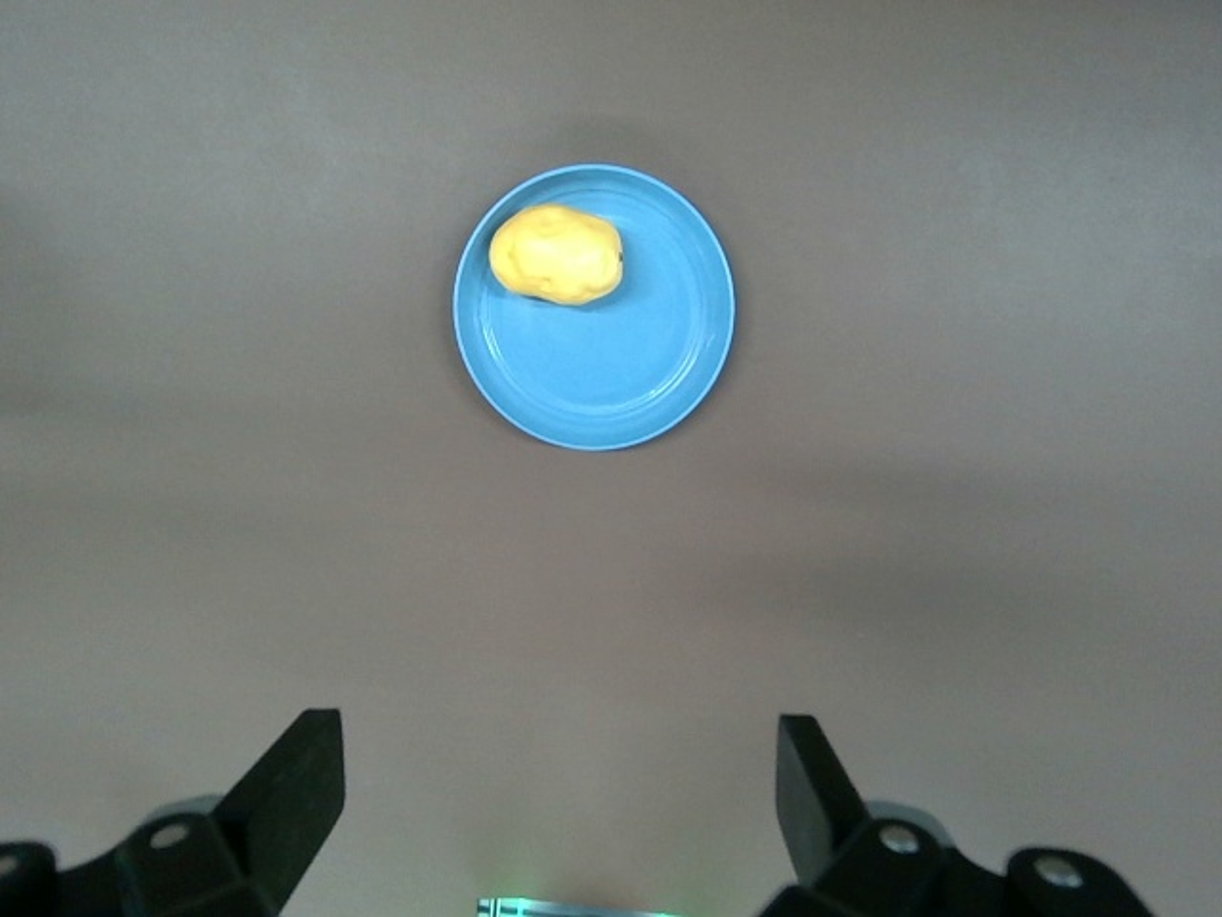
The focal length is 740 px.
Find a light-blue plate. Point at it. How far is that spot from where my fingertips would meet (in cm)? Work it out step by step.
Where the fingertips would meet: at (567, 730), depth ≈ 16.4 cm
Light-blue plate: at (604, 373), depth ≈ 55.4 cm
Forward = object depth − fingertip depth = 55.4 − 16.4 = 39.0 cm
Right of the fingertips ≈ 0.2 cm
Down from the fingertips ≈ -12.5 cm
Straight-line distance = √(forward² + right² + down²) = √(39.0² + 0.2² + (-12.5)²) = 41.0 cm
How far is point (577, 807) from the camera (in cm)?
63.7
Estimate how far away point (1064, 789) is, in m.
0.63
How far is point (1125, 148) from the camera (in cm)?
51.8
